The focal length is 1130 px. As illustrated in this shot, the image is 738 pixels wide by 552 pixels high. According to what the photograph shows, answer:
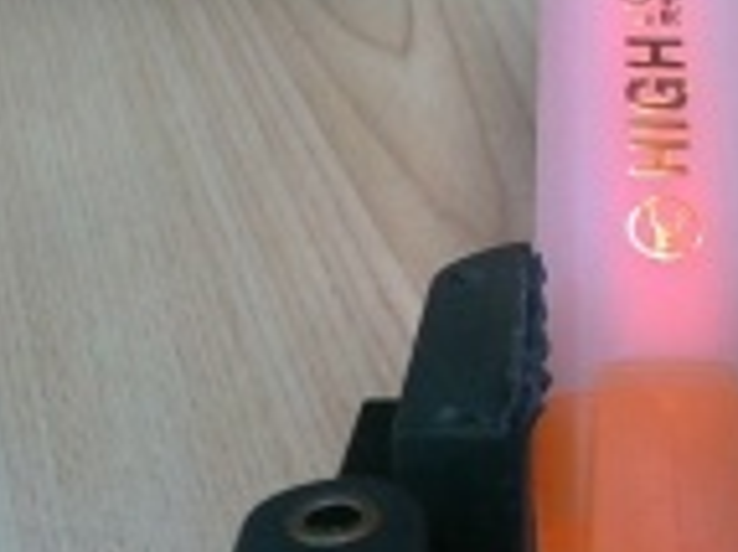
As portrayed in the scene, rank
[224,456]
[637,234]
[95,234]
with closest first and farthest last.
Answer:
[637,234] < [224,456] < [95,234]

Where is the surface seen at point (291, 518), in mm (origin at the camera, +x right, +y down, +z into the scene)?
(-4, 15, 72)

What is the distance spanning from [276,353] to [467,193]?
3.4cm

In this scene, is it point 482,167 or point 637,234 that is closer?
point 637,234

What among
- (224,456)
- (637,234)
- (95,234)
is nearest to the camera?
(637,234)

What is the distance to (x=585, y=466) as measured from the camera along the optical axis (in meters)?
0.086

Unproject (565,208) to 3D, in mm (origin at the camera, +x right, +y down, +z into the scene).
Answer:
(19, -6, 104)

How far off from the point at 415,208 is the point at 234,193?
0.026m

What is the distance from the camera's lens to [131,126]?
0.573ft

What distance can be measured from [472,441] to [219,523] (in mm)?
68

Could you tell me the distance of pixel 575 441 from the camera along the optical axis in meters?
0.088

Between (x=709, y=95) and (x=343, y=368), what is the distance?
58mm

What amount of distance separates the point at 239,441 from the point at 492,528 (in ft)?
0.227

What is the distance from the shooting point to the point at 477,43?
170 millimetres

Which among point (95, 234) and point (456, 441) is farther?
point (95, 234)

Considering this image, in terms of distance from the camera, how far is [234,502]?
13.6cm

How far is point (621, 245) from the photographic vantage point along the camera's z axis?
9.6 cm

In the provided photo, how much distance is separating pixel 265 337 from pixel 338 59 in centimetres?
4.9

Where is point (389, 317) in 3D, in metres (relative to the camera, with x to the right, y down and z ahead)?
(0.003, 0.005, 0.146)

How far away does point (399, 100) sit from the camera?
0.546 ft

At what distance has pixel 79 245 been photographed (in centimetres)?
16.3

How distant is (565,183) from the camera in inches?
4.17

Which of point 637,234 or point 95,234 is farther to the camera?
point 95,234
